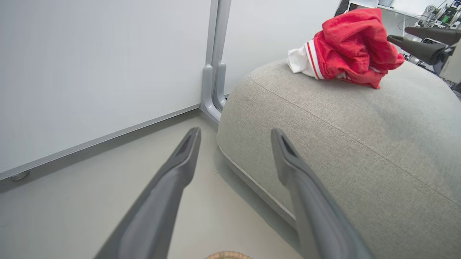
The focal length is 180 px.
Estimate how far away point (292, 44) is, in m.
0.954
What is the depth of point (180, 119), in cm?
76.7
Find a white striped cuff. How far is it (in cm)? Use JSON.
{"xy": [303, 59], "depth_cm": 38.2}
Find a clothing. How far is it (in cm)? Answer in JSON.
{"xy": [349, 43], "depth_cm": 31.7}
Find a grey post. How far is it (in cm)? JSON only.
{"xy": [216, 72], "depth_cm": 68.9}
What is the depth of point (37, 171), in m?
0.470
